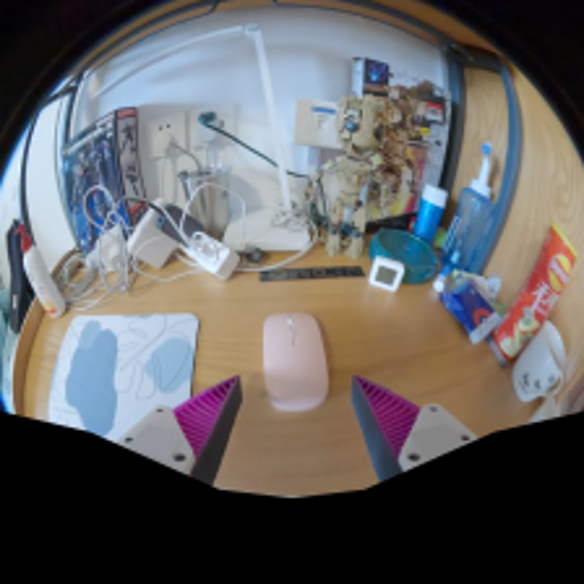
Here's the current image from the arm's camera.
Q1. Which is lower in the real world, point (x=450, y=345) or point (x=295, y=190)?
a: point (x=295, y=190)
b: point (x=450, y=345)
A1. b

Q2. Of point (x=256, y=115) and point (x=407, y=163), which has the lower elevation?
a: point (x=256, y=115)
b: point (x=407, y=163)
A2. b

